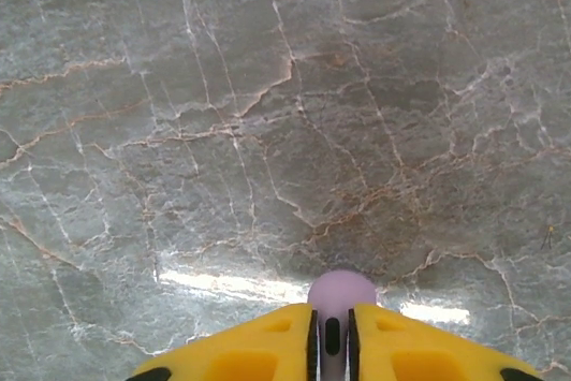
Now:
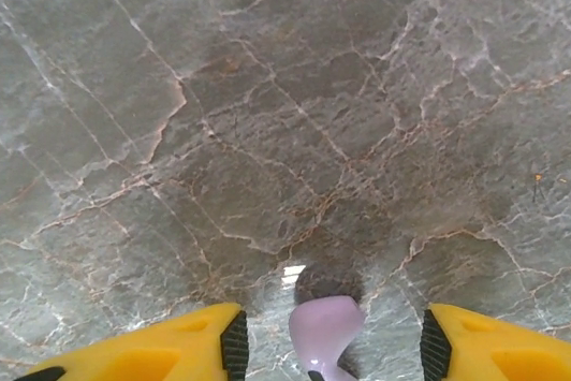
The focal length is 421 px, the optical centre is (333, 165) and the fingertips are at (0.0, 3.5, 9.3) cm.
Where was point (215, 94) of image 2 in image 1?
[315, 79]
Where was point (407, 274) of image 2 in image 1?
[417, 279]
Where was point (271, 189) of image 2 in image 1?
[331, 170]
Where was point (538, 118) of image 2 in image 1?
[564, 179]
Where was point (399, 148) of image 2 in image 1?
[446, 169]
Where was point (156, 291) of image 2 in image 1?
[199, 228]
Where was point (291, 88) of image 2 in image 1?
[377, 93]
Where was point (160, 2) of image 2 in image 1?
out of view
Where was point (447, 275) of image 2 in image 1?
[450, 291]
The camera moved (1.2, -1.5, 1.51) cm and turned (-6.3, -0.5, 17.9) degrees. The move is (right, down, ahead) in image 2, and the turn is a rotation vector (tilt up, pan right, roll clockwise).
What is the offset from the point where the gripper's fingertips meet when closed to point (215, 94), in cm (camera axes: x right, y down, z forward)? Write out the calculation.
Same point in image 1: (315, 79)
Lens distortion: small
With the camera's turn undone = (315, 79) rotated by (6.3, 0.5, -17.9) degrees = (285, 40)
Shift in x = 285 - 215 = 70 px
Pixels from centre = 285 - 333 = -48 px
Depth = (focal length × move right - pixels from centre × move ahead) / shift = (421 × 1.2 - (-48) × 1.51) / 70 = (505.2 - (-72.48)) / 70 = 577.68 / 70 = 8.3 cm
Right of the camera = (x - centre x) × depth / focal length = (215 - 333) × 8.3 / 421 = -2.3 cm
Down from the camera = (y - centre y) × depth / focal length = (94 - 165) × 8.3 / 421 = -1.4 cm
From the fingertips = (right, down, depth) - fingertips = (-2.3, -1.4, 8.3) - (0.0, 3.5, 9.3) = (-2.3, -4.9, -1.0) cm
Between the fingers? no
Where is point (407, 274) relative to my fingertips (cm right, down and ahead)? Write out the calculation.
Same point in image 1: (417, 279)
Lens distortion: small
With the camera's turn undone = (417, 279) rotated by (6.3, 0.5, -17.9) degrees = (442, 200)
Shift in y = 200 - 274 = -74 px
Pixels from centre = 200 - 165 = 35 px
Depth = (focal length × move down - pixels from centre × move ahead) / shift = (421 × (-1.5) - 35 × 1.51) / (-74) = (-631.5 - 52.85) / (-74) = -684.35 / (-74) = 9.2 cm
Right of the camera = (x - centre x) × depth / focal length = (407 - 333) × 9.2 / 421 = 1.6 cm
Down from the camera = (y - centre y) × depth / focal length = (274 - 165) × 9.2 / 421 = 2.4 cm
From the fingertips = (right, down, depth) - fingertips = (1.6, 2.4, 9.2) - (0.0, 3.5, 9.3) = (1.6, -1.1, -0.1) cm
Between the fingers? maybe
